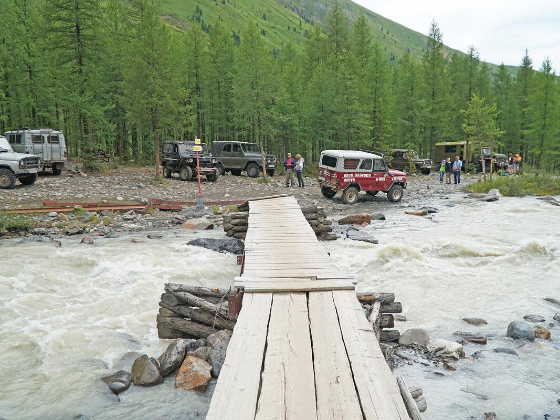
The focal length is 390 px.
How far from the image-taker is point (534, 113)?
141 feet

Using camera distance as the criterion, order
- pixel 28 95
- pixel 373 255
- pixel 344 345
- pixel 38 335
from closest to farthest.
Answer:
pixel 344 345 → pixel 38 335 → pixel 373 255 → pixel 28 95

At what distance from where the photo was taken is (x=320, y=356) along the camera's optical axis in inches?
142

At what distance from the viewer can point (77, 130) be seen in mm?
27059

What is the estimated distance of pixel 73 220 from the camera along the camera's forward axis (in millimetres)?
14683

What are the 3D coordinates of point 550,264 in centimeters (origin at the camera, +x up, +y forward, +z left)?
(-144, 1048, -719)

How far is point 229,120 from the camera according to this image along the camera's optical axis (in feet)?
130

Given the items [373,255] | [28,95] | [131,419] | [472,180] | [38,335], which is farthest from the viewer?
[472,180]

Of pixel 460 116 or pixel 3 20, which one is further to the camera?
pixel 460 116

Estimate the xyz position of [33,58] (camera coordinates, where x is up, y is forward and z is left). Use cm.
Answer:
(1137, 2935, 1841)

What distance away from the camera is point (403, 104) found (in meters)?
45.5

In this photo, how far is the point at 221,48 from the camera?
3922 centimetres

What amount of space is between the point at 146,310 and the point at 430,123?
144 feet

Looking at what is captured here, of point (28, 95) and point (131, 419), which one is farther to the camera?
point (28, 95)

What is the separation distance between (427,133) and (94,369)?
48.2 meters

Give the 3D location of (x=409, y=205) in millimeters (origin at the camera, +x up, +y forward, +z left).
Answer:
(237, 20892, -6842)

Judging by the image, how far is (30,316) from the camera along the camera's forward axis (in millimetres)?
7006

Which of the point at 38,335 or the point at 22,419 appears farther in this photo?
the point at 38,335

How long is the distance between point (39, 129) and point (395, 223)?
65.6 feet

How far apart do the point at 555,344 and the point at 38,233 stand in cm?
1419

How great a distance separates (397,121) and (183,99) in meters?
27.2

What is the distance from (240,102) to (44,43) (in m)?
13.5

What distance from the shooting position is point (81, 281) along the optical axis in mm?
8916
